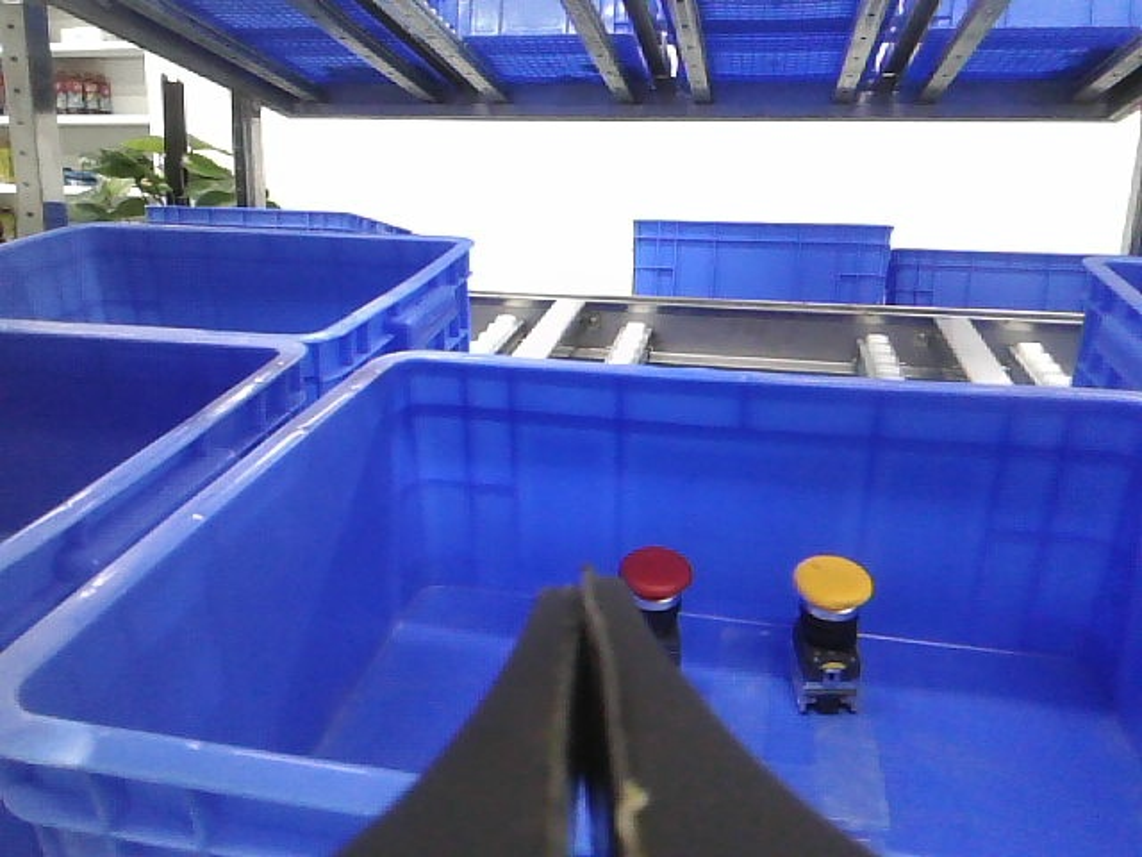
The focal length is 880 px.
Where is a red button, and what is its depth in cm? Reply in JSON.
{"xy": [655, 572], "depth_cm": 45.7}
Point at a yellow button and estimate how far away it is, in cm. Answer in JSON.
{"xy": [834, 584], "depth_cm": 44.4}
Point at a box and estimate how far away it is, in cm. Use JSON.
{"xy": [256, 679], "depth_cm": 38.9}
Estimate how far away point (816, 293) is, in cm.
150.9
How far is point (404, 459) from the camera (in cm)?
52.8
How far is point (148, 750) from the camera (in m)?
0.23
